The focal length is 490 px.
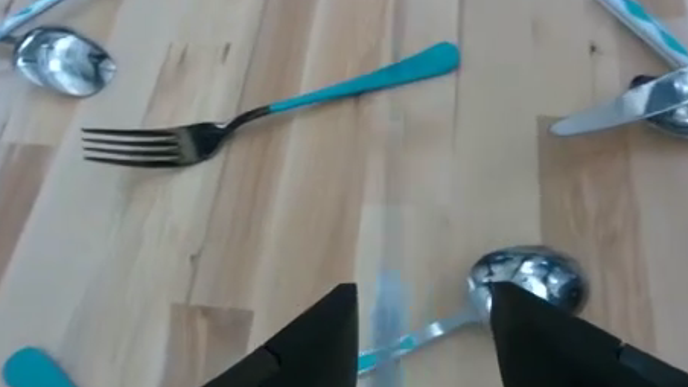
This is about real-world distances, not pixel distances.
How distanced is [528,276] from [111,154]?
0.228 metres

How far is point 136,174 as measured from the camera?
0.274m

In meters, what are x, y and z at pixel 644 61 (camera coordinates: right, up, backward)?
(0.167, 0.073, -0.264)

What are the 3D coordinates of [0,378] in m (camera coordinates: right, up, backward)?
(-0.156, -0.084, -0.230)

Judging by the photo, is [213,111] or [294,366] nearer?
[294,366]

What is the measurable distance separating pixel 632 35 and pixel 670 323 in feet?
0.544

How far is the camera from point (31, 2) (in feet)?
1.155

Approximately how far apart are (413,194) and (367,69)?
8.5 cm

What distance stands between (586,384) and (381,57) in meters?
0.250

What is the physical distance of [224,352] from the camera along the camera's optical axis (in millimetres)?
221

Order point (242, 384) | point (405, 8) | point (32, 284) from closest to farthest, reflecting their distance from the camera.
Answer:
point (242, 384)
point (32, 284)
point (405, 8)

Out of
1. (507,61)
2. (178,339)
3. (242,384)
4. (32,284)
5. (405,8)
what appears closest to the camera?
(242,384)

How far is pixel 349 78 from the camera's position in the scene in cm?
28.6

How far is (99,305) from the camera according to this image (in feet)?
0.790

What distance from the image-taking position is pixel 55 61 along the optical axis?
309mm

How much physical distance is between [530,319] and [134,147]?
25.0cm

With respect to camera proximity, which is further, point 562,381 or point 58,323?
point 58,323

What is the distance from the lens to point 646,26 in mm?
264

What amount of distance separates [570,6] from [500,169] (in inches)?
4.82

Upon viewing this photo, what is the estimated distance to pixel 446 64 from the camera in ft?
0.919

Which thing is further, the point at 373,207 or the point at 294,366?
the point at 373,207

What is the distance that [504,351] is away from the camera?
0.094m

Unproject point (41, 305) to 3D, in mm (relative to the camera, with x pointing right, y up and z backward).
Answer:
(-145, -54, -245)
